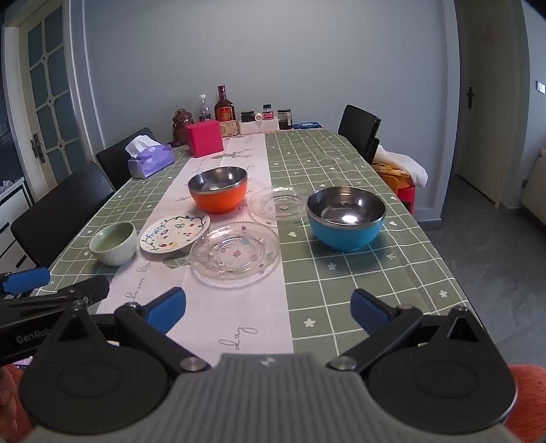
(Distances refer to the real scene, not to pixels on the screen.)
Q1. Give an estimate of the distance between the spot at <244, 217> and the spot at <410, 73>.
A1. 1.293 m.

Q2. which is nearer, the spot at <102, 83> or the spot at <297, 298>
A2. The spot at <297, 298>.

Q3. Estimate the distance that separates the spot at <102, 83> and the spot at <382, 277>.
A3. 1.586 m.

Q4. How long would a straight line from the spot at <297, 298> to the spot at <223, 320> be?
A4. 0.103 m.

